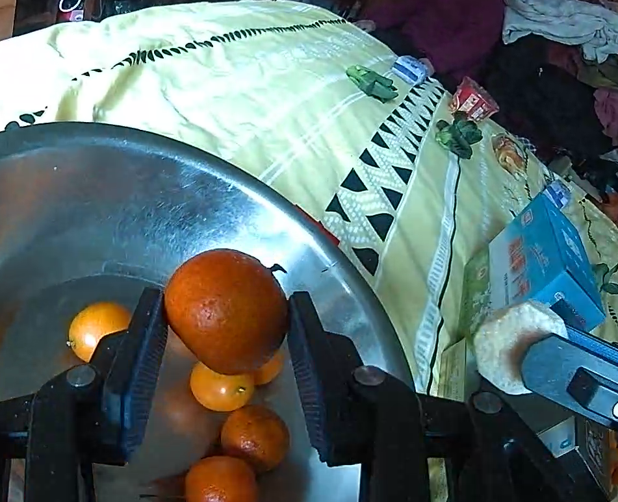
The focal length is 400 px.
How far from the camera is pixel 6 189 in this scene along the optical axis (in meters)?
0.161

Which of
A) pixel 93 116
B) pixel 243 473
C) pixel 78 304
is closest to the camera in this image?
pixel 243 473

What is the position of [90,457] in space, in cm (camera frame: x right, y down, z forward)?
(-3.8, 4.1, 6.0)

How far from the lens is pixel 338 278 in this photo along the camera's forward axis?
0.910 feet

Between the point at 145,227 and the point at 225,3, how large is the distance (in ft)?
2.325

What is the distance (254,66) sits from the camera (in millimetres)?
577

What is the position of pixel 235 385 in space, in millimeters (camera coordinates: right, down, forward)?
(-38, 75, 211)

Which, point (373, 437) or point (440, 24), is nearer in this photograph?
point (373, 437)

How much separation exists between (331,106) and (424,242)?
0.895 ft

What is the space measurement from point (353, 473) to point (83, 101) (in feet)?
1.267

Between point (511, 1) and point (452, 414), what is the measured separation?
5.939 ft

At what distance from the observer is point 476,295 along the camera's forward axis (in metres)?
0.448

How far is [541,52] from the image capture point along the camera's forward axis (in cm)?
130.3

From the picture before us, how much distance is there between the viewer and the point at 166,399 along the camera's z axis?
0.210 meters

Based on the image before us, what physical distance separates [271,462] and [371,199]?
35.5 cm

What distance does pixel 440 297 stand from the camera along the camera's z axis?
435mm

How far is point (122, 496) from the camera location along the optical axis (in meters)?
0.164

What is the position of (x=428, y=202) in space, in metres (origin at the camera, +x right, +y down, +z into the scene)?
(0.176, -0.066, 0.563)

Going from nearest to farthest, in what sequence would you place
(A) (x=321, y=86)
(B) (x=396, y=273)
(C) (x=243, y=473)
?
1. (C) (x=243, y=473)
2. (B) (x=396, y=273)
3. (A) (x=321, y=86)

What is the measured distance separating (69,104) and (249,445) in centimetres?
32.7

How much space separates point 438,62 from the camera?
54.30 inches

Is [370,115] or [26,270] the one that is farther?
[370,115]

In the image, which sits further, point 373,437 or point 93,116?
point 93,116
